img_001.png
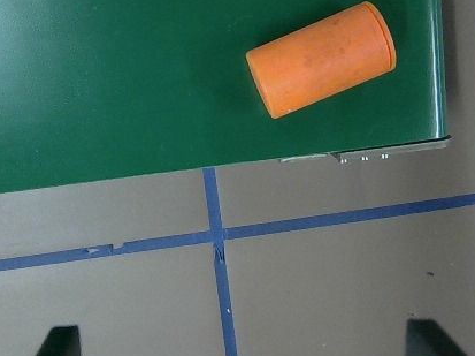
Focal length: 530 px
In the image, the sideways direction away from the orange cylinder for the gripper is left.
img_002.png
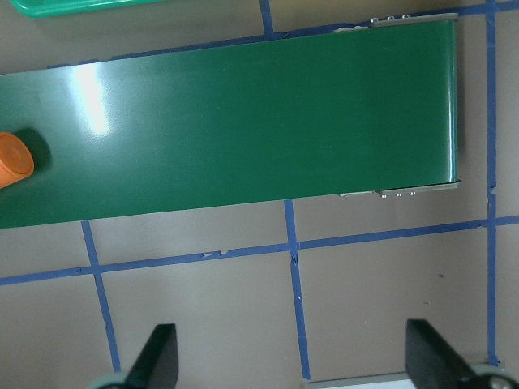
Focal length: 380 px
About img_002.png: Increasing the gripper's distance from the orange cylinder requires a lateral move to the right.
